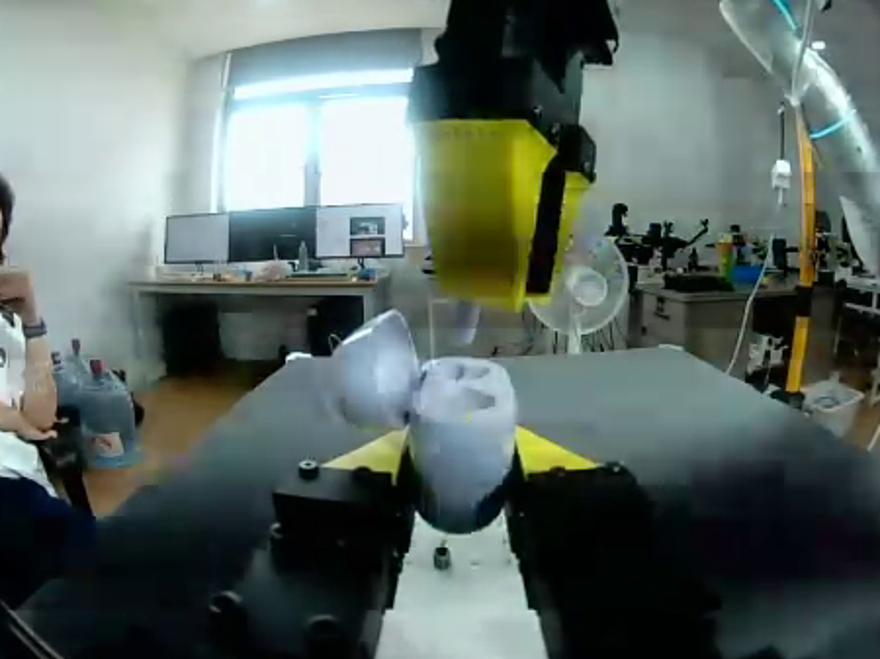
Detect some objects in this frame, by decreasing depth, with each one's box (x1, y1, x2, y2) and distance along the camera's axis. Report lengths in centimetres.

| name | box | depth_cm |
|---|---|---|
| computer monitor | [315, 205, 405, 258] | 244.2 |
| computer monitor | [227, 207, 317, 262] | 240.8 |
| computer monitor | [164, 213, 229, 264] | 238.4 |
| white desk | [129, 276, 389, 366] | 212.4 |
| white electric fan | [528, 237, 630, 354] | 109.7 |

